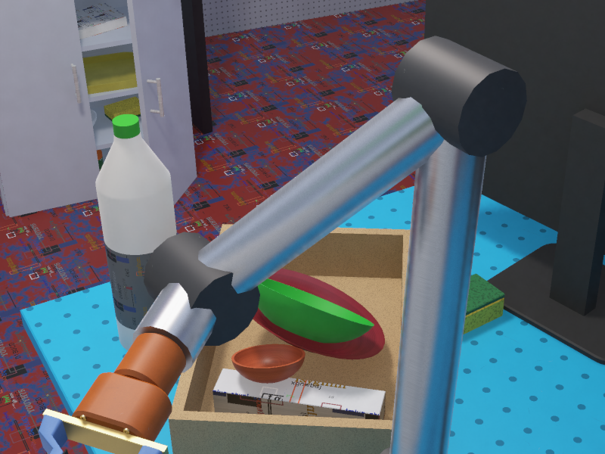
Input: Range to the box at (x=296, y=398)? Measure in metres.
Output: The box at (x=296, y=398) sits about 1.22 meters away.
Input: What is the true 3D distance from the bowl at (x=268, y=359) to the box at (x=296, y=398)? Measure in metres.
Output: The distance is about 0.07 meters.
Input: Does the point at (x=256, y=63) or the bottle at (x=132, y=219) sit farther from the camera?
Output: The point at (x=256, y=63), I'd say.
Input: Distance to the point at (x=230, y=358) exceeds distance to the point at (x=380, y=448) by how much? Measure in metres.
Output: Around 0.20 meters, I think.
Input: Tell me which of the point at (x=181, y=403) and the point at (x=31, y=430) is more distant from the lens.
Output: Probably the point at (x=31, y=430).
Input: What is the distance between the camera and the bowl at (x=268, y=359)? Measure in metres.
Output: Estimated at 1.27 meters.
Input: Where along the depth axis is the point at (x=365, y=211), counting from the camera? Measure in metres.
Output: Approximately 1.62 meters.
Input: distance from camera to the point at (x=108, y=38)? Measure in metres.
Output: The point at (x=108, y=38) sits about 2.77 meters away.
